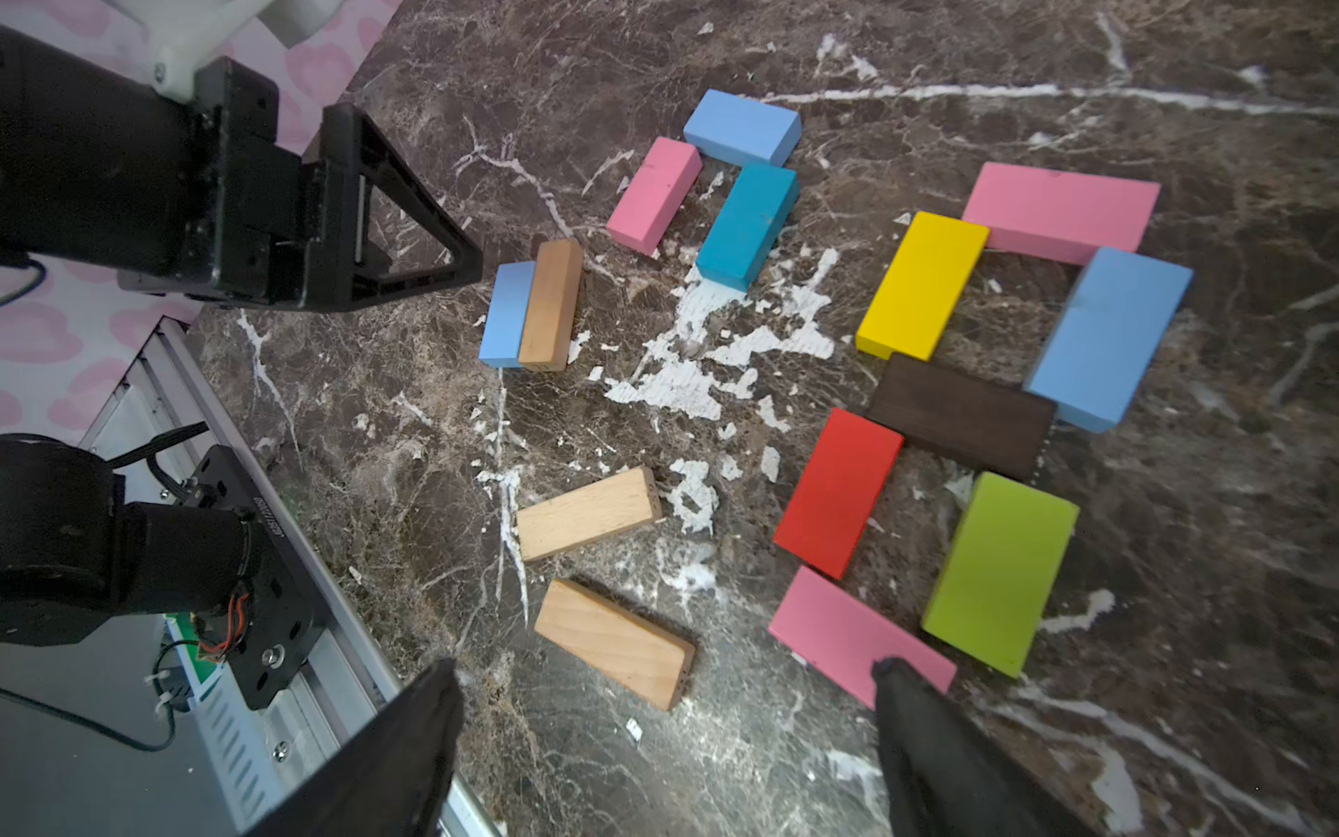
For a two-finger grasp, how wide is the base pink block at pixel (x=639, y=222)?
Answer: Approximately 1.3 inches
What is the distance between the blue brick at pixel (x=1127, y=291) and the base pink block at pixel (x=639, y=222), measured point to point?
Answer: Approximately 8.5 inches
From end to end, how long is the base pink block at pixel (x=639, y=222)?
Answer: Approximately 2.5 inches
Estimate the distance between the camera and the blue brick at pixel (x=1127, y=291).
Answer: Approximately 6.8 inches
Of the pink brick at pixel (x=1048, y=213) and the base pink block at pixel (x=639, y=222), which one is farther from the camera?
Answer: The base pink block
